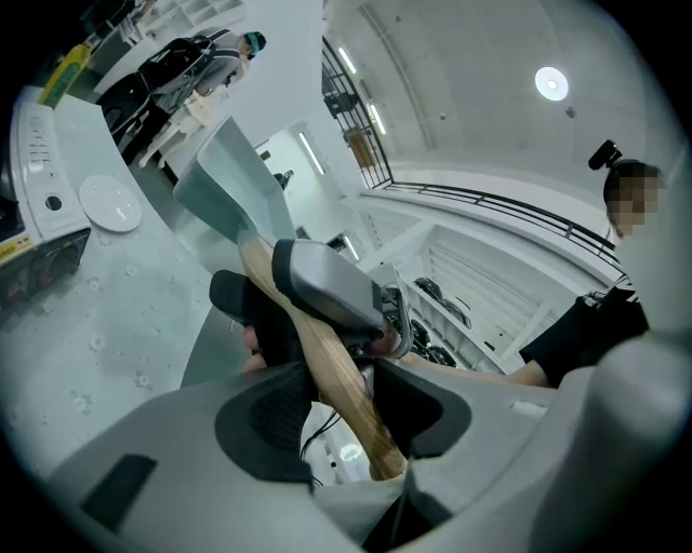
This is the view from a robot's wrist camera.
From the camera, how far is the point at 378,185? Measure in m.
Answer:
The camera is 4.05 m from the point at 378,185.
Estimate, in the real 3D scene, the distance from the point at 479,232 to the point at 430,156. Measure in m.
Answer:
Somewhere around 4.65 m.
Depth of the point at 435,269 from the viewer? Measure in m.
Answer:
About 2.72 m.
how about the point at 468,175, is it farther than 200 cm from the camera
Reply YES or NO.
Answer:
YES
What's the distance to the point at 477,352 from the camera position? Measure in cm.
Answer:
Roughly 99 cm from the viewpoint.
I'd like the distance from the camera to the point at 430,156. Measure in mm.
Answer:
I'd estimate 4180 mm.
